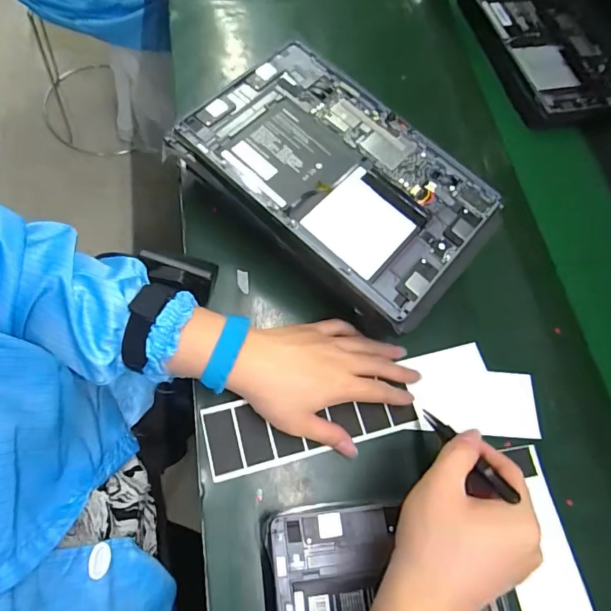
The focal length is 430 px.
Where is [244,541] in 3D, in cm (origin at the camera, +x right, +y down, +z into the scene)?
(-4.9, 18.4, 34.5)

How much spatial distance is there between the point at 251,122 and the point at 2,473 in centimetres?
32.1

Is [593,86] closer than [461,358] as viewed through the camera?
No

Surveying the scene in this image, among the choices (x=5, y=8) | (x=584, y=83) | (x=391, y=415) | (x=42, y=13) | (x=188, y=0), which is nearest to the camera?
(x=391, y=415)

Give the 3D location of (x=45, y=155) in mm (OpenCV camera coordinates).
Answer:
(-783, -451, 1213)

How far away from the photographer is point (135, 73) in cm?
108.3

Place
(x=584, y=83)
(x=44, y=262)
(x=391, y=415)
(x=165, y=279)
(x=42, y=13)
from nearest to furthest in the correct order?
(x=44, y=262), (x=165, y=279), (x=391, y=415), (x=584, y=83), (x=42, y=13)

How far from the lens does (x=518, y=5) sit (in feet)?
2.041

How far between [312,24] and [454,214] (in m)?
0.448

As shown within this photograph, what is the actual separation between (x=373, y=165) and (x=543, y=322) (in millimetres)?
238

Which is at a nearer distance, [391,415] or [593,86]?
[391,415]

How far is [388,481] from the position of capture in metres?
0.388

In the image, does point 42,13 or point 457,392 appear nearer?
point 457,392

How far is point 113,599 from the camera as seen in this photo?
28.9 centimetres

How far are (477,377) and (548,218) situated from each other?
0.237 m

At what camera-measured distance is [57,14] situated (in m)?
0.849

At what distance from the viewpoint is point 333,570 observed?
1.086 feet

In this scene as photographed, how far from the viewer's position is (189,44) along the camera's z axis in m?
0.502

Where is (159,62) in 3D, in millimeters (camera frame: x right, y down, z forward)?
(-368, -611, 1033)

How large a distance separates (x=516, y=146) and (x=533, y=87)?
84mm

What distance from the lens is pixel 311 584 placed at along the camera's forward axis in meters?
0.324

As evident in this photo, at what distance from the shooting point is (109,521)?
1.054ft

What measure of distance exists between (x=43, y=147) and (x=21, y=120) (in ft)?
0.481
